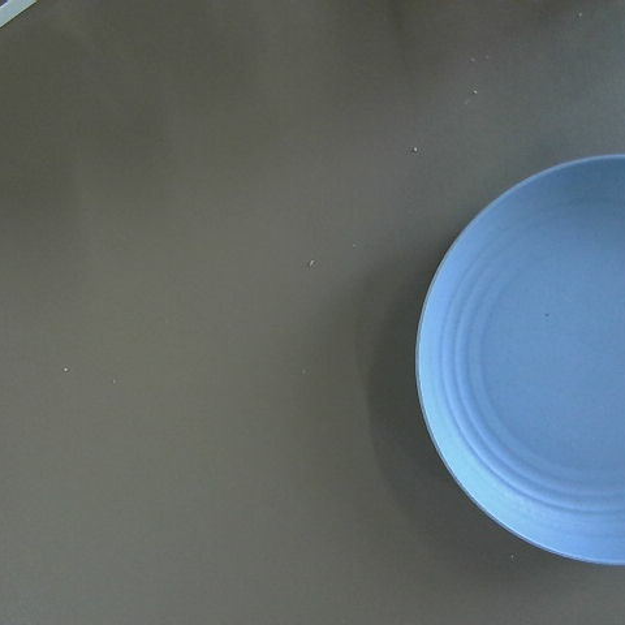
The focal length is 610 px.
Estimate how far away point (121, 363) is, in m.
0.367
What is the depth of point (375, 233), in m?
0.363
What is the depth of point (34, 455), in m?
0.368
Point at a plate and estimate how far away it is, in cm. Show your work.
Pixel: (547, 363)
Endpoints: (529, 177), (529, 543)
Span in pixels = 543 − 177 = 366 px
Real span ≈ 20.5 cm
Distance from the camera = focal length × real span / span in pixels = 610 × 20.5 / 366 = 34.2 cm
